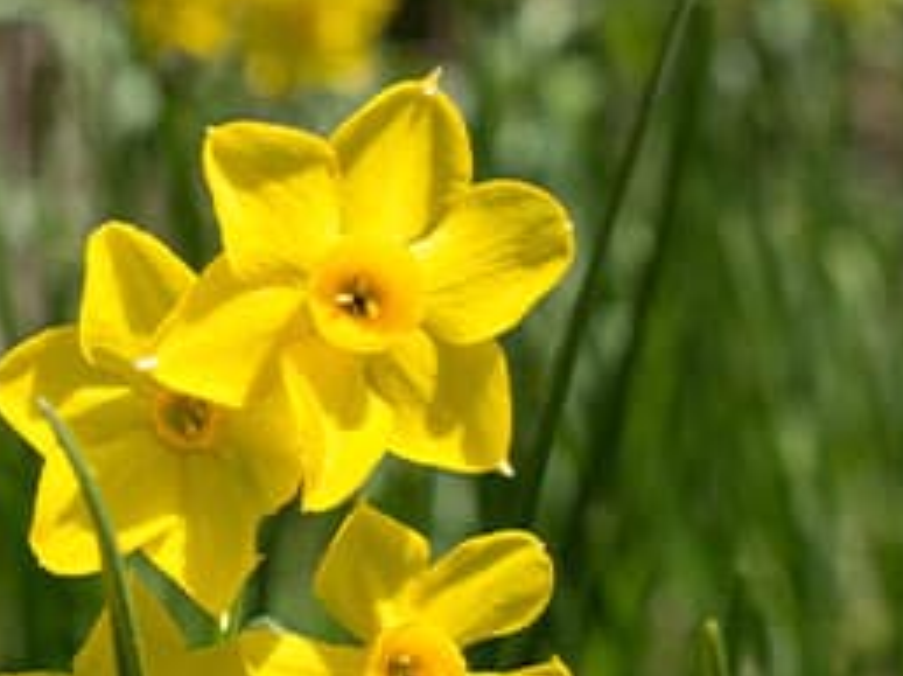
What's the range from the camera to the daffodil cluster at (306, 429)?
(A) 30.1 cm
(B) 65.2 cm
A
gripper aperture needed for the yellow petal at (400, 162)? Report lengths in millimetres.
12 mm.
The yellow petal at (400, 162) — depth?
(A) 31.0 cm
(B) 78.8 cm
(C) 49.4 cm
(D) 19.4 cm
A
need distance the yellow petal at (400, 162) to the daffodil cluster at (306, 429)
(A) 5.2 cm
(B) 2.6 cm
B
